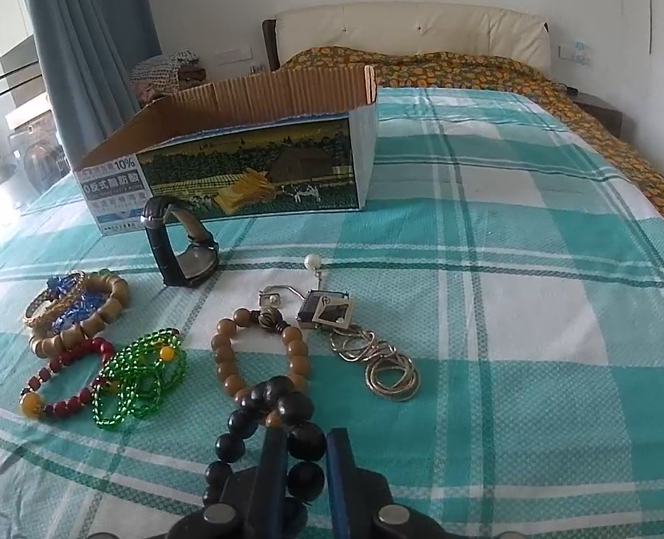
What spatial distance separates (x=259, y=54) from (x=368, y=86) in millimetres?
2322

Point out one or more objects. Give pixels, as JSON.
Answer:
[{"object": "black bead bracelet", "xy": [275, 423]}]

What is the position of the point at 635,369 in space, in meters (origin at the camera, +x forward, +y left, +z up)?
(0.167, -0.174, -0.047)

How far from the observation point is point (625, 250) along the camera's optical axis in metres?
0.252

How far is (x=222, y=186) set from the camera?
319 mm

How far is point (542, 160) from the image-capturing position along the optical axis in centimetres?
38.7

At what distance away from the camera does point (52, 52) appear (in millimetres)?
1280

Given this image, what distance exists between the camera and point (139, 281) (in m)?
0.282

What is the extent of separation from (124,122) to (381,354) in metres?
2.074

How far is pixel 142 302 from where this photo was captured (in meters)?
0.260

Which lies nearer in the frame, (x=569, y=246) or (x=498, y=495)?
(x=498, y=495)

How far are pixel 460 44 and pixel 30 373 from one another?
8.049 feet

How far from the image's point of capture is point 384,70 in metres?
1.928

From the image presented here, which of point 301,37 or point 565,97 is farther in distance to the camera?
point 301,37

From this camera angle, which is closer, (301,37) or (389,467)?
(389,467)

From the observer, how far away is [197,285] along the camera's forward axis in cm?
26.7

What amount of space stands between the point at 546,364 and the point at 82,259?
1.304ft

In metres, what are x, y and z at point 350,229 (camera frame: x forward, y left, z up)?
(0.301, -0.014, 0.031)
